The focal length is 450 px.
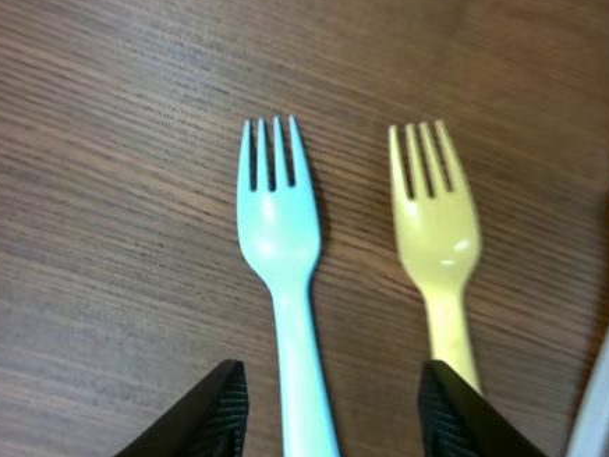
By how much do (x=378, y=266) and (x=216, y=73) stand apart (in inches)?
3.28

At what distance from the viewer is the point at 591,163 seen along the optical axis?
0.142m

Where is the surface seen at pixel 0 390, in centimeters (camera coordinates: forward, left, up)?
(17.1, 10.9, -5.9)

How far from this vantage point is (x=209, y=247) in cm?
15.7

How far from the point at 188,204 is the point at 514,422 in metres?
0.138

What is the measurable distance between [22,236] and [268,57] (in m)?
0.104

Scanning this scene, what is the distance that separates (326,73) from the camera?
0.476 feet

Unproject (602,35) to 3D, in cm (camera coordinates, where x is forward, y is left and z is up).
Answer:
(13.6, -9.5, 6.2)

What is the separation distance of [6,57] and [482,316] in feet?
0.594

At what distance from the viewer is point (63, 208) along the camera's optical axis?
15.9cm

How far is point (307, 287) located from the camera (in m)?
0.155

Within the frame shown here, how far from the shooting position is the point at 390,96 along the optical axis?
0.474 feet

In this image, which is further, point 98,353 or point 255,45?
point 98,353

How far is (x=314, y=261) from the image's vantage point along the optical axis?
149mm

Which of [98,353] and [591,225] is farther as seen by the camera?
[98,353]

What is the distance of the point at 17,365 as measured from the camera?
6.67 inches

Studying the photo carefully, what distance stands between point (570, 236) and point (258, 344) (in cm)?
11.3

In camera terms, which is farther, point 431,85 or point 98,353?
point 98,353

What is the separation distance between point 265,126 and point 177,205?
4.0 centimetres

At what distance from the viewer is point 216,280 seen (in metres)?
0.158

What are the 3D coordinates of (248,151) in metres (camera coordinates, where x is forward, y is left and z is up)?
(0.148, 0.018, 0.025)
